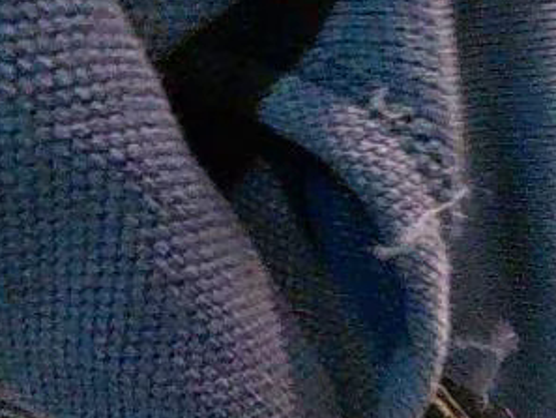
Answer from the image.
So how far away from us is point (47, 375) in this picture? Give it in cm.

Looks like 6.8 centimeters.

From the camera's point of view, which is nearer: point (512, 96) or point (322, 317)?

The nearer one is point (322, 317).

Depth-wise, which is further back, point (276, 349) or point (534, 87)?

That would be point (534, 87).

Under 5 centimeters from the camera, point (322, 338)?

no

I'd like the distance from the camera to point (19, 282). Give it in cm.

It's about 6.4 centimeters away.

